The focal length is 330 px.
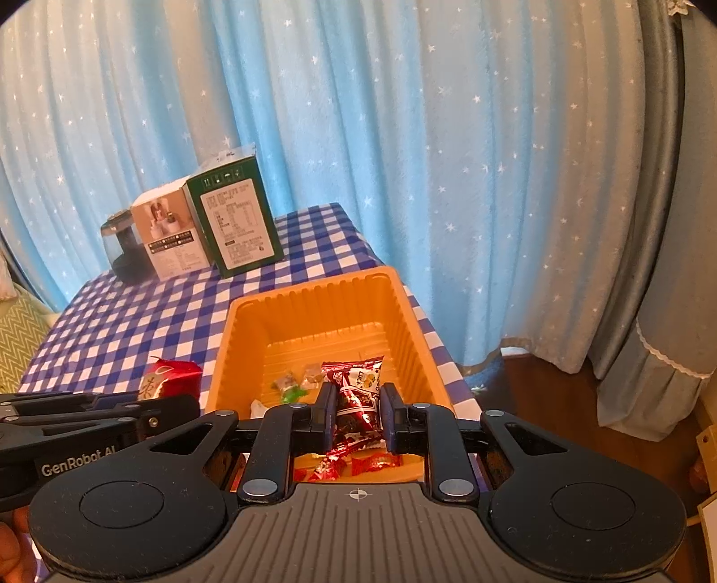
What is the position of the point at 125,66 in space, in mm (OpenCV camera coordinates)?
(-626, -660, 556)

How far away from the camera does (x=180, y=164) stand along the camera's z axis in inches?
32.32

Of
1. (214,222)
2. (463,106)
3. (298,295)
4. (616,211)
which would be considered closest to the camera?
(298,295)

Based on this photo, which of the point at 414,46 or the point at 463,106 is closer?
the point at 414,46

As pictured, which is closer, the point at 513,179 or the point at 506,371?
the point at 513,179

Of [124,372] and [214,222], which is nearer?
[124,372]

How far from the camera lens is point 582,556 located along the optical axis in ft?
0.107

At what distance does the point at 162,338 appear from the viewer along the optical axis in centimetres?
48.0

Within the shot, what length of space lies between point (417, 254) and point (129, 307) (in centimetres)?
75.6

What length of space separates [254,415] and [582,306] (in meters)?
1.105

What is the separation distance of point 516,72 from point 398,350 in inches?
29.84

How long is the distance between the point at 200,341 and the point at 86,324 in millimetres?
372

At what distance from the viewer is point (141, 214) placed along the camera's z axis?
559mm

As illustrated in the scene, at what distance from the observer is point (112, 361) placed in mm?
453

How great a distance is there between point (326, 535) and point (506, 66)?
35.78 inches

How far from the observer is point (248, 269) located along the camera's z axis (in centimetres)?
59.4

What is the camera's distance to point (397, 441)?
0.092 meters

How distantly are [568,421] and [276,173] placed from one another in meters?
1.255

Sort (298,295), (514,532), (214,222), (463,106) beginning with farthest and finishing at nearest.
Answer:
(463,106), (214,222), (298,295), (514,532)

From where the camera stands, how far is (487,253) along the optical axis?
89.8 cm

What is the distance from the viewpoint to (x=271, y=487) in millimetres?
56

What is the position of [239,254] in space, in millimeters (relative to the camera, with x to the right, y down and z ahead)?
(-210, -101, 574)

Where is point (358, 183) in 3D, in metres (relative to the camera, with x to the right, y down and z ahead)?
(0.004, -0.338, 0.848)
